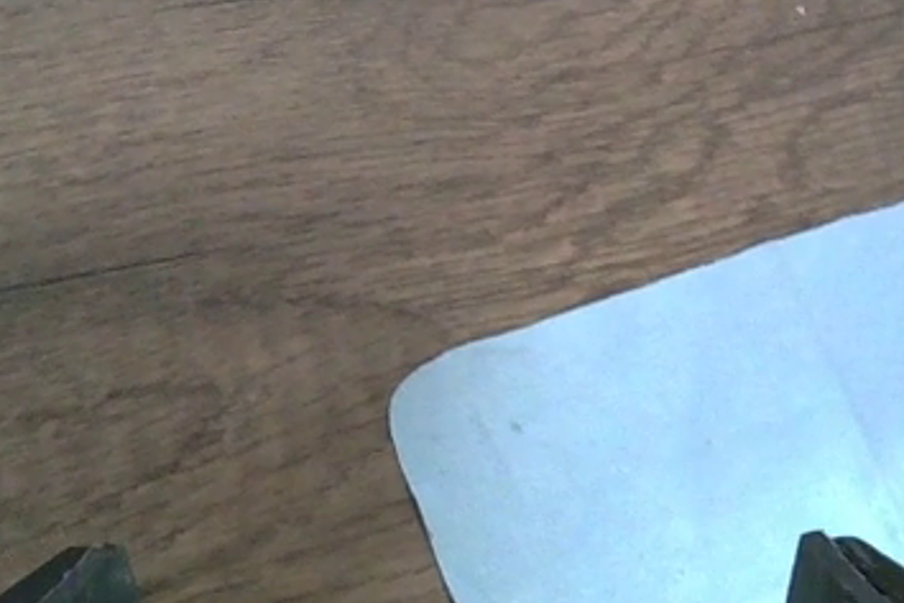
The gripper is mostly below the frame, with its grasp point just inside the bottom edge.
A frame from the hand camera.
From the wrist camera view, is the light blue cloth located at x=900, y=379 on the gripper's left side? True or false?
False.
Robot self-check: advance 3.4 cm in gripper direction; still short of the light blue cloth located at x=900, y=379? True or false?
True.
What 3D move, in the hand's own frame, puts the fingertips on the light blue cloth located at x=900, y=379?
7.7 cm to the right, 2.6 cm down, 7.8 cm forward.
